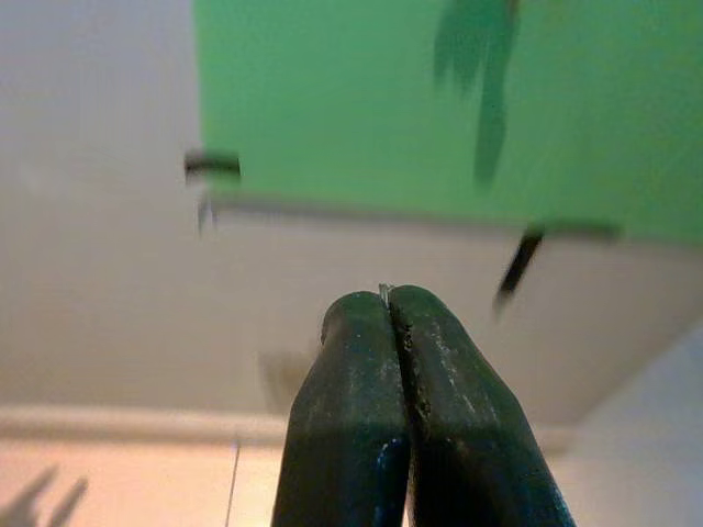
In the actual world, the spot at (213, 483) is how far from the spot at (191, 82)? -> 61.2 centimetres.
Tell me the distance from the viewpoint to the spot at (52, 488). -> 65.5 centimetres.
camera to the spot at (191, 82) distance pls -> 30.3 centimetres.
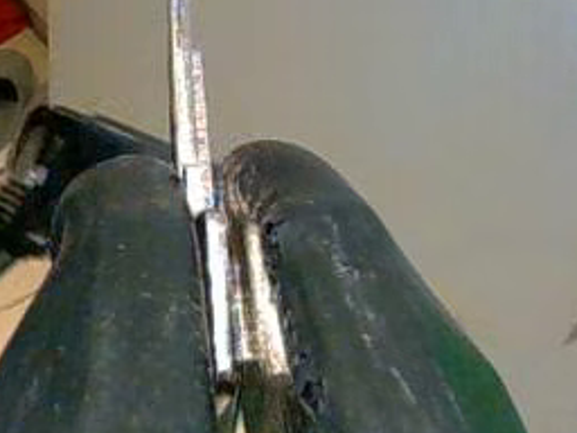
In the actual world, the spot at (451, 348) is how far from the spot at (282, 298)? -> 1.3 centimetres.
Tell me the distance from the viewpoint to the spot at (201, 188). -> 9.3 centimetres.
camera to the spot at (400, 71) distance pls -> 53.4 centimetres.
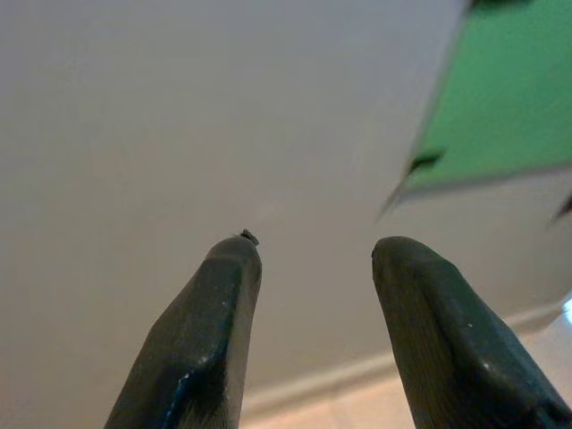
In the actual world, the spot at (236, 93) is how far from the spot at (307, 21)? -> 6.4 centimetres.
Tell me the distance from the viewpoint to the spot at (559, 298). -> 85.0 centimetres.
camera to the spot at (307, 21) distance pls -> 22.3 centimetres.
